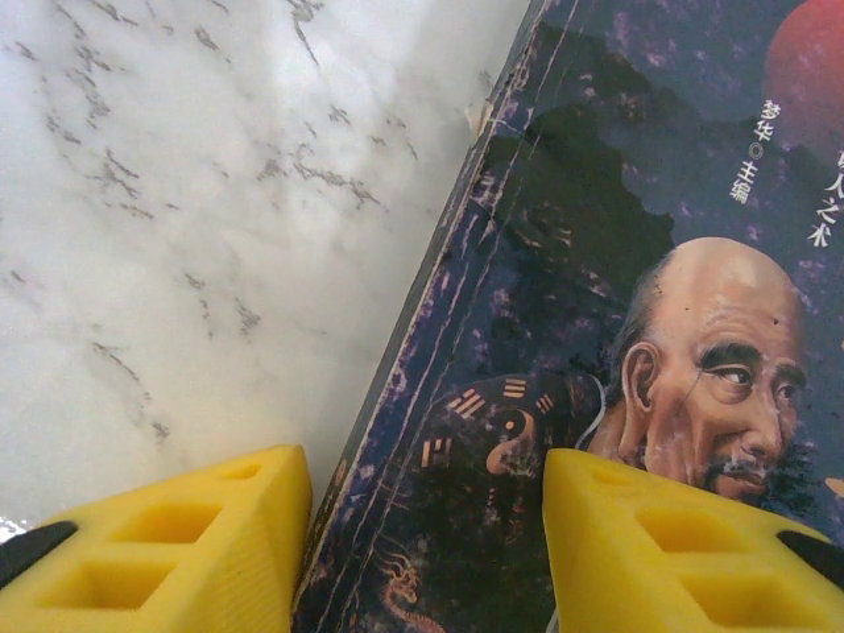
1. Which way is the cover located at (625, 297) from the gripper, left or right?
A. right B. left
A
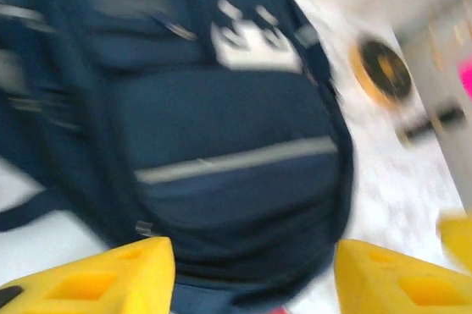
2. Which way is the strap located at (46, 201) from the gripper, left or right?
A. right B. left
B
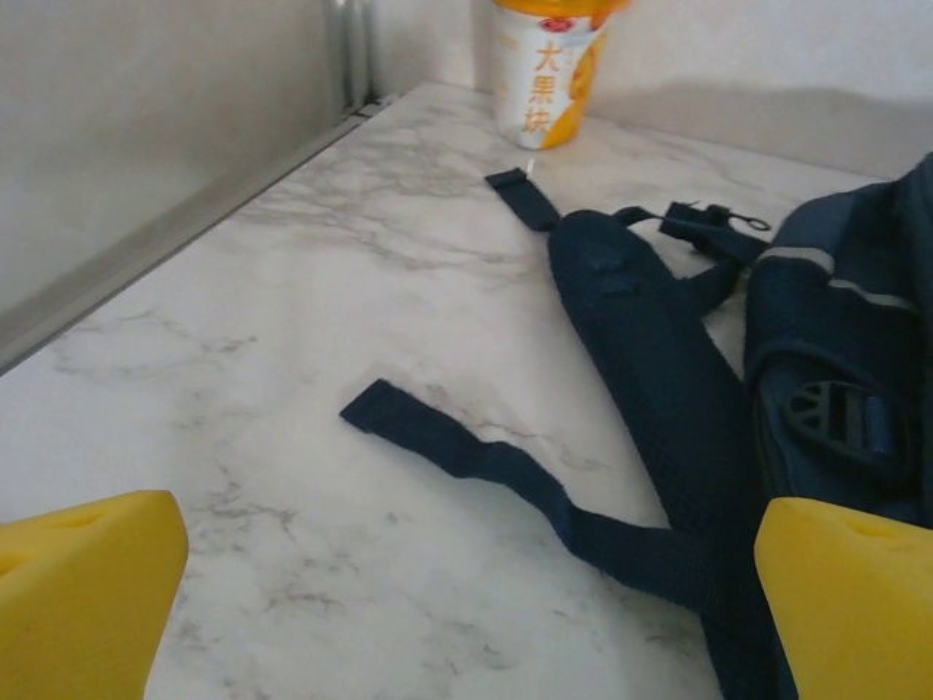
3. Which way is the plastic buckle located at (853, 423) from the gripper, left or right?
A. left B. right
B
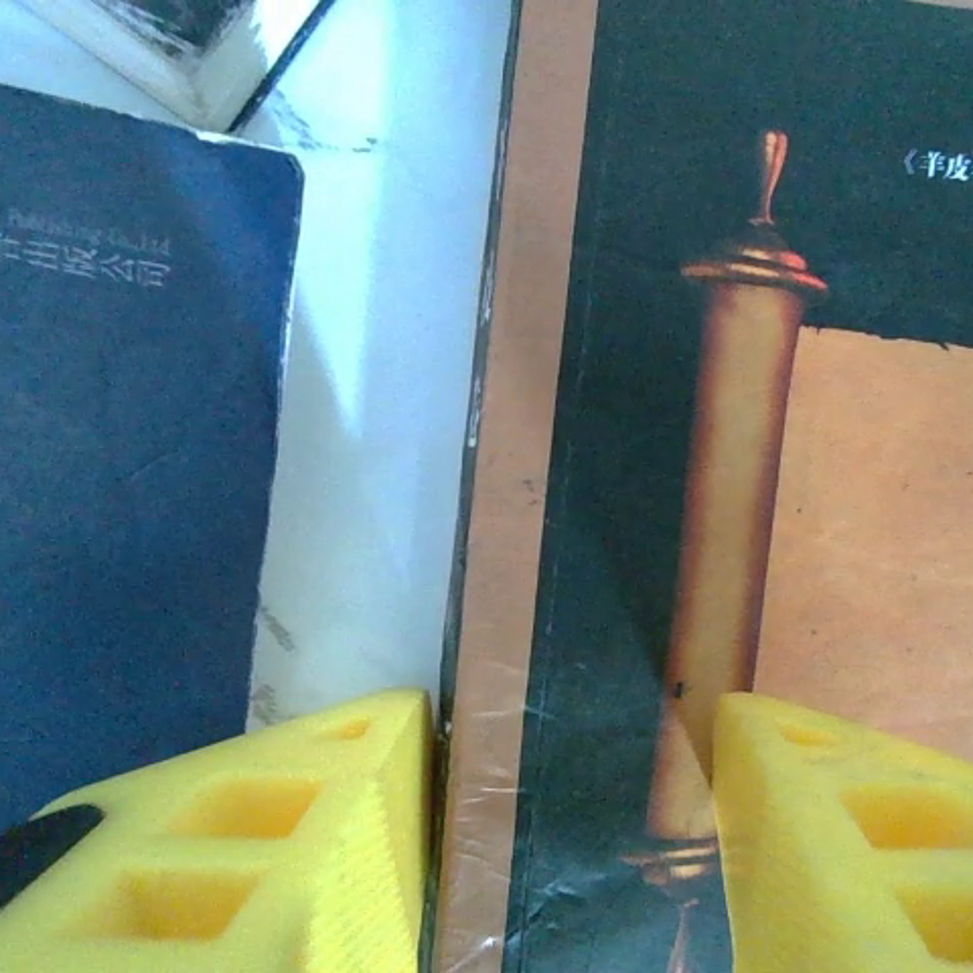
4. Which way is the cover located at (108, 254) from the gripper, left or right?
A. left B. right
A
